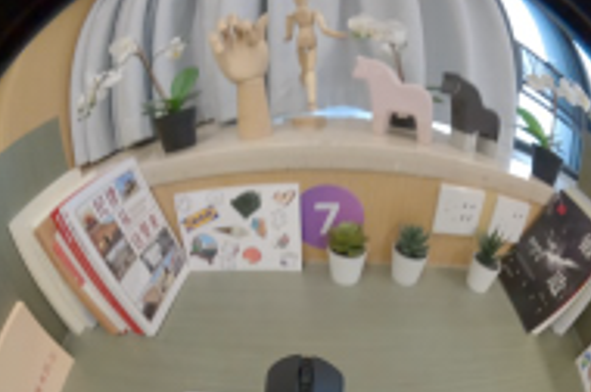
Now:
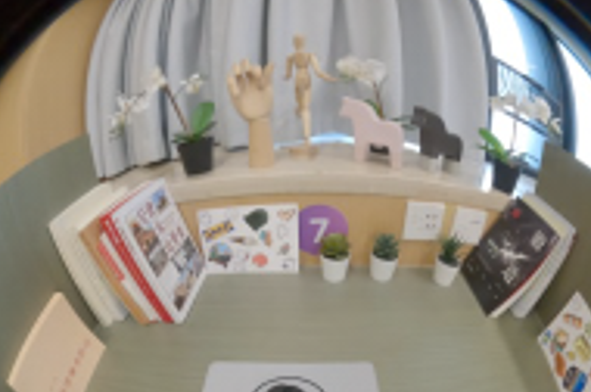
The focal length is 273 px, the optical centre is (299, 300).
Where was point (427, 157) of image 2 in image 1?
[461, 132]
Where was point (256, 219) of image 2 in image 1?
[246, 203]
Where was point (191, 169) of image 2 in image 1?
[169, 146]
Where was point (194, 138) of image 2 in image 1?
[174, 109]
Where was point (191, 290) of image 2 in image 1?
[166, 294]
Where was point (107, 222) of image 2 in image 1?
[57, 217]
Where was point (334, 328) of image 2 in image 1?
[343, 350]
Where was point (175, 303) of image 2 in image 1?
[144, 312]
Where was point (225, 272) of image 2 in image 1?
[211, 269]
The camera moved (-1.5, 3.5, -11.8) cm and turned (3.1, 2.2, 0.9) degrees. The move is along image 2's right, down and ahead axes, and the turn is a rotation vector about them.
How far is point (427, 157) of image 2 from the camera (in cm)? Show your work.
Match in image 1: (461, 132)
Lens distortion: too large to triangulate
Depth ≈ 48.5 cm
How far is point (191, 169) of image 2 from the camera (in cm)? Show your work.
Match in image 1: (169, 146)
Lens distortion: too large to triangulate
Depth ≈ 49.8 cm
